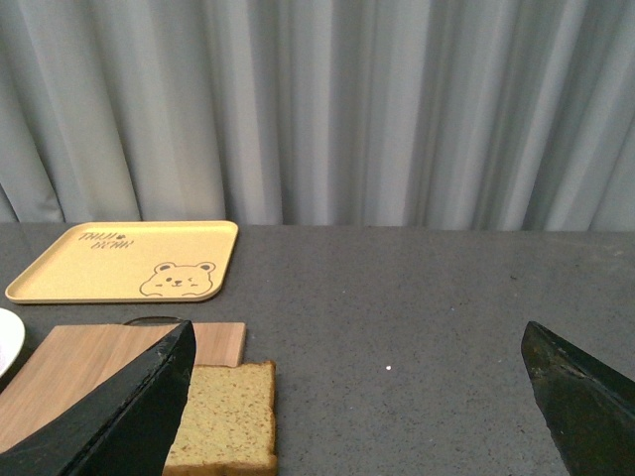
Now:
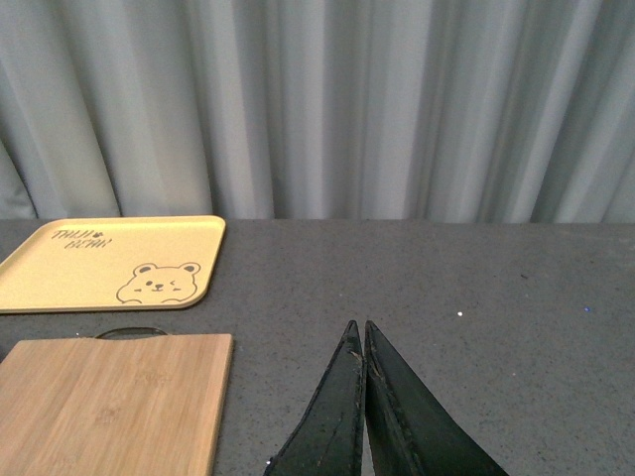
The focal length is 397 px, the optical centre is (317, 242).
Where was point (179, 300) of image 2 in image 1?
[196, 295]
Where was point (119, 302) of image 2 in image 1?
[142, 296]
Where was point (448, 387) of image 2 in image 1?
[440, 371]
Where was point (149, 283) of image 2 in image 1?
[169, 279]
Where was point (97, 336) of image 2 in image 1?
[124, 323]
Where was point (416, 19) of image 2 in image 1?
[413, 44]
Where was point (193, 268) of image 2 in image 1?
[209, 267]
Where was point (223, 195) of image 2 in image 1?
[236, 202]
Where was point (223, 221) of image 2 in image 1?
[236, 226]
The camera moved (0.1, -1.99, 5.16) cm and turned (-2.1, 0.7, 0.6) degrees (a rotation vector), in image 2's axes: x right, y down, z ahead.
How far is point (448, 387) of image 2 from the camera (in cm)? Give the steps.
In image 1: (440, 371)
Lens distortion: small
Without the rotation = (440, 371) rotated by (2.1, -0.7, -0.6) degrees = (435, 353)
Shift in y = 353 − 387 = -34 px
Pixels from centre = 353 − 242 = 111 px
Depth = (focal length × move down − pixels from centre × move ahead) ÷ shift = (397 × (-1.99) − 111 × 5.16) ÷ (-34) = (-790.03 − 572.76) ÷ (-34) = -1362.79 ÷ (-34) = 40.1 cm
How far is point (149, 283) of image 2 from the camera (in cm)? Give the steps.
In image 1: (169, 279)
Lens distortion: small
Without the rotation = (169, 279) rotated by (2.1, -0.7, -0.6) degrees = (164, 266)
Shift in y = 266 − 283 = -17 px
Pixels from centre = 266 − 242 = 24 px
Depth = (focal length × move down − pixels from centre × move ahead) ÷ shift = (397 × (-1.99) − 24 × 5.16) ÷ (-17) = (-790.03 − 123.84) ÷ (-17) = -913.87 ÷ (-17) = 53.8 cm
